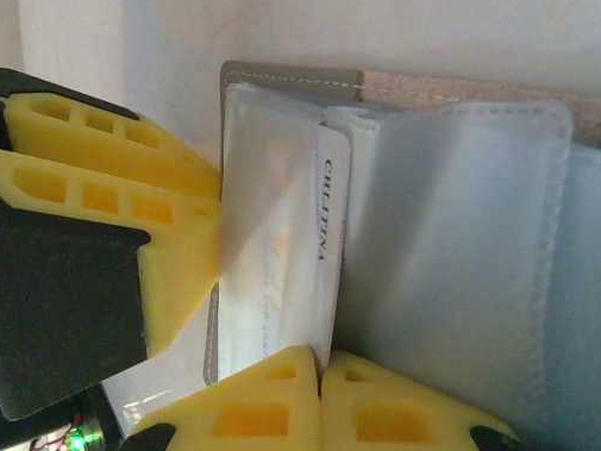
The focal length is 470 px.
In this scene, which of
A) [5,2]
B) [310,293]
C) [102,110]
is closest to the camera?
[310,293]

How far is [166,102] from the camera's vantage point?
0.175 m

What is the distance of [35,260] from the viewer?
89mm

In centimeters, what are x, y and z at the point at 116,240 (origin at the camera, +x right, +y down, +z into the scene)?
(-3.7, 0.3, 9.5)

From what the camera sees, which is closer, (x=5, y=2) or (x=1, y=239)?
(x=1, y=239)

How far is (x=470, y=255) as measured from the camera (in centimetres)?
6.8

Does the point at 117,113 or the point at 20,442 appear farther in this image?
the point at 20,442

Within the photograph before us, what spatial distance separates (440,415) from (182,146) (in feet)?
0.353

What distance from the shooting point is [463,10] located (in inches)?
2.74

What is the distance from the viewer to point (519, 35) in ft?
0.207

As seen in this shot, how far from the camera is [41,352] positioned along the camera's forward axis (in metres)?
0.103

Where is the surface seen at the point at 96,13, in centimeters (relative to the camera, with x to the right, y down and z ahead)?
(-10.6, -11.0, 24.1)

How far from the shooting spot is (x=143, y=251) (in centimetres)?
9.8

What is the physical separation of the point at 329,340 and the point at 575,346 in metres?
0.039

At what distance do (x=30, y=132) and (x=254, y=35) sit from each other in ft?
0.202

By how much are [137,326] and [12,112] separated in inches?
2.42

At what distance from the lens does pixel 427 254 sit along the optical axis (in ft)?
0.237

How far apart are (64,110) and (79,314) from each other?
61mm

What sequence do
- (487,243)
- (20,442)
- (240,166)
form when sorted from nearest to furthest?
(487,243) → (240,166) → (20,442)

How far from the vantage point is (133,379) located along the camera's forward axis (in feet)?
0.895

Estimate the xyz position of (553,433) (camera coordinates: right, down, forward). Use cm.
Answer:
(3.5, 2.9, 6.4)

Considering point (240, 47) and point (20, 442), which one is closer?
point (240, 47)

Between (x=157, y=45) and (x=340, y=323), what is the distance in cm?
13.7
